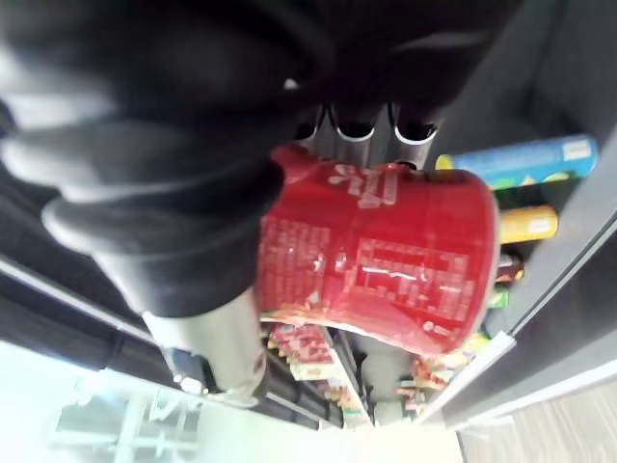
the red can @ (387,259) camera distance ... 8.6 cm
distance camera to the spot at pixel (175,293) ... 6.8 cm
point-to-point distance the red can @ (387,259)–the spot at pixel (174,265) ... 5.8 cm
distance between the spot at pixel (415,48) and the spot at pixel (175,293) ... 8.0 cm
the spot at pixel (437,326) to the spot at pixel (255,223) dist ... 6.3 cm
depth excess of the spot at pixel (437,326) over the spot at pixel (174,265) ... 2.5 cm
